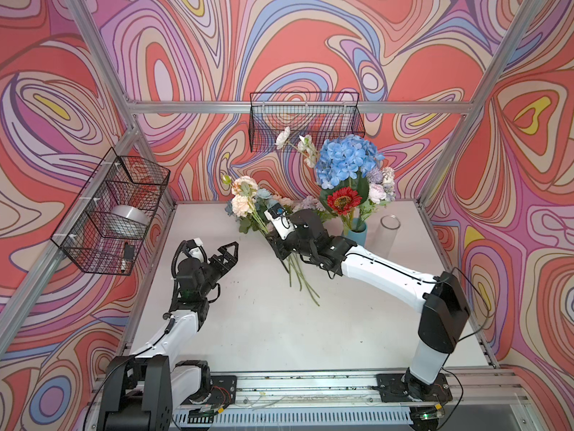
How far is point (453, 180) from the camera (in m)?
1.067
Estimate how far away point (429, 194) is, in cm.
123.4
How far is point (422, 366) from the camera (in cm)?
60.7
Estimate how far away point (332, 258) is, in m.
0.585
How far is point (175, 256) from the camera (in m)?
0.618
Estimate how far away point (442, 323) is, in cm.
44.7
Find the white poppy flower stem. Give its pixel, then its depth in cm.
(304, 146), 80.6 cm
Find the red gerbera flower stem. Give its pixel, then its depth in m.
(344, 201), 0.766 m
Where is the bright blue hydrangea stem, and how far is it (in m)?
(343, 157), 0.673 m
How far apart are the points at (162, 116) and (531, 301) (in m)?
1.303
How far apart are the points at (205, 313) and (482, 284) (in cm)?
91.3
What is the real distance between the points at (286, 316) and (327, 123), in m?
0.725
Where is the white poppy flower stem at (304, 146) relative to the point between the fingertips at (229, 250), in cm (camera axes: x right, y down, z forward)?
24.1, -32.2, -5.1
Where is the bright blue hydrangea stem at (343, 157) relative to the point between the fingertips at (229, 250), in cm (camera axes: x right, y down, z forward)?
33.0, -25.4, -18.4
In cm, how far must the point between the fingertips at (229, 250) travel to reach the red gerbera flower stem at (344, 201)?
39.4
